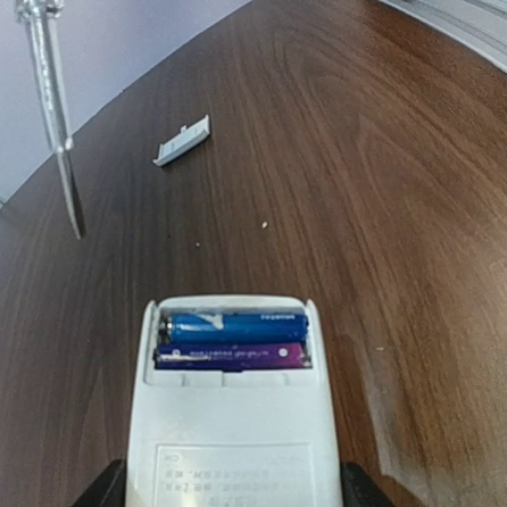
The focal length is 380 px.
### If the purple battery seen at (280, 355) were pushed directly away from the blue battery seen at (181, 326), would it move to the right or left in the image?
Right

### Rotate the picture 90 degrees clockwise. Does the purple battery seen at (280, 355) end up below or above the blue battery seen at (181, 326)?
Below

